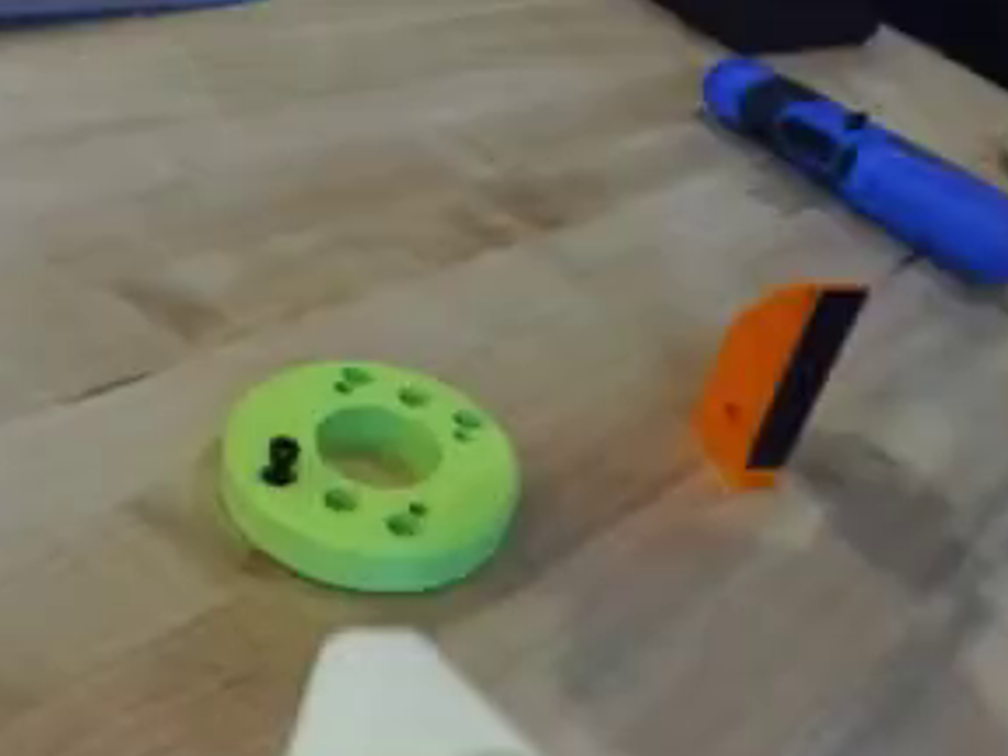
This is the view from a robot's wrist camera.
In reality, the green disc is 8.6 cm wide.
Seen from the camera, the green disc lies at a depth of 39.8 cm.
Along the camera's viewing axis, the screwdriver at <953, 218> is 64.0 cm out.
